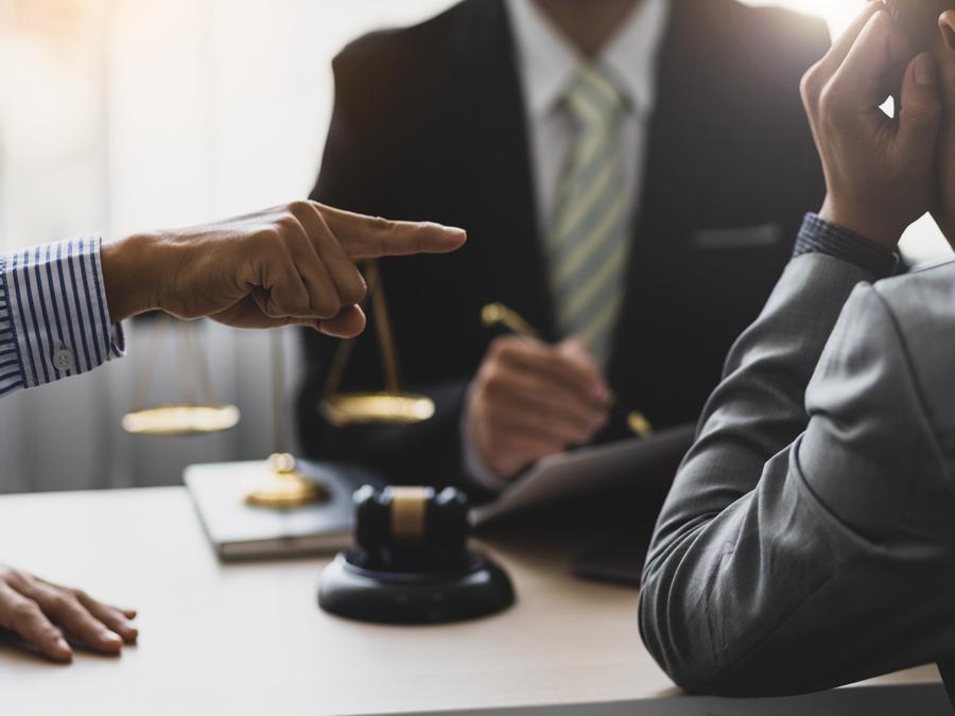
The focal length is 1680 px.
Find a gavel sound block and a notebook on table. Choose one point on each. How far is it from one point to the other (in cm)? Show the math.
Gavel sound block: pixel (412, 562), depth ≈ 113.5 cm
Notebook on table: pixel (274, 524), depth ≈ 125.6 cm
Offset in the image plane ≈ 10.8 cm
Depth offset = 125.6 − 113.5 = 12.1 cm
Straight-line distance = √(offset in the image plane² + depth offset²) = √(10.8² + 12.1²) = 16.2 cm
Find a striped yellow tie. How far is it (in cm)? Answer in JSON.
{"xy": [591, 216], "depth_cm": 174.0}
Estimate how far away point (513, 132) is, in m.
1.740
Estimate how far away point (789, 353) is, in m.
0.963
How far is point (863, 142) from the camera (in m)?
0.956
